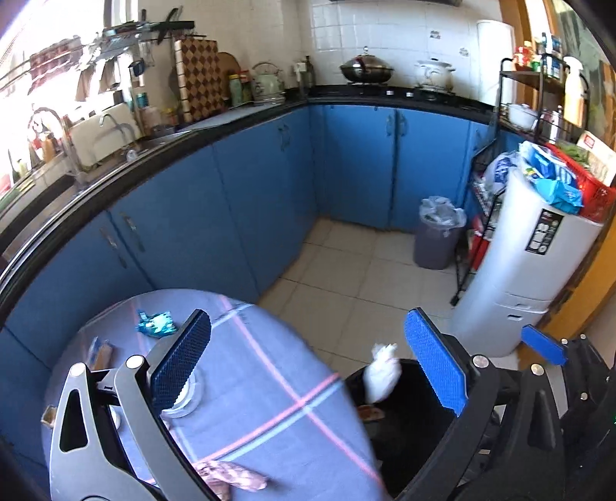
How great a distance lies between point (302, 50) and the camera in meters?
1.277

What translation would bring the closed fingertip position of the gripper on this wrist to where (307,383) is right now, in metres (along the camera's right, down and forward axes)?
(0.000, 0.122, 0.113)

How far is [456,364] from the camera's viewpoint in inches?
2.50

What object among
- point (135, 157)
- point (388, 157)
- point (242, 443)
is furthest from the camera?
point (388, 157)

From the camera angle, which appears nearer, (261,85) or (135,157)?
(135,157)

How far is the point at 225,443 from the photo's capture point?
186 mm

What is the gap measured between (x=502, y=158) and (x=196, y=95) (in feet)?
4.193

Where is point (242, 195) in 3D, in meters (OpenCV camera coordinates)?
(-0.231, -0.186, 0.809)

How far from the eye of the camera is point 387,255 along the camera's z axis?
4.160 ft

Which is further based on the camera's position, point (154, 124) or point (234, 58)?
point (234, 58)

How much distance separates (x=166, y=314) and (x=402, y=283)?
1060 millimetres

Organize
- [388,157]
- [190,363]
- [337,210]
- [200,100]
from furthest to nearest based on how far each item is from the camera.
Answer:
[337,210]
[388,157]
[200,100]
[190,363]

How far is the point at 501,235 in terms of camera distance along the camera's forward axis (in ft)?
1.768

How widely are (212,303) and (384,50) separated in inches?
68.14

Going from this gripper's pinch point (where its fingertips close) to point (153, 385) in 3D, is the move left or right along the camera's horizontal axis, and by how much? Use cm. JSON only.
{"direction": "left", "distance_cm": 5.1}

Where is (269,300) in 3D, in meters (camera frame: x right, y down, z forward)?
(-0.178, 0.249, 1.095)

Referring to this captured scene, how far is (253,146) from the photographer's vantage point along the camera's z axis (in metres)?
0.784

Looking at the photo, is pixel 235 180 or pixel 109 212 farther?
pixel 235 180

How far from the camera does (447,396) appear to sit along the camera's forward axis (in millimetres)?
63

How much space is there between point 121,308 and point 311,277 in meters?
0.931

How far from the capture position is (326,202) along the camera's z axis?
4.820ft

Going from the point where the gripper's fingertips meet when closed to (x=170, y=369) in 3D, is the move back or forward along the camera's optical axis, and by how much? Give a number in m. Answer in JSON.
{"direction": "back", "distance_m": 0.062}

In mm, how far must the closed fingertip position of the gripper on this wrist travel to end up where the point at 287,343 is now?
181

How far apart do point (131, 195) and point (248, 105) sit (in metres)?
1.105

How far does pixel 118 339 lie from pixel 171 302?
12.9cm

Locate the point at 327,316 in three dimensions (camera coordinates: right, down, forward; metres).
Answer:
(0.087, 0.300, 1.006)

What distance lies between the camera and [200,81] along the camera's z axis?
2.732ft
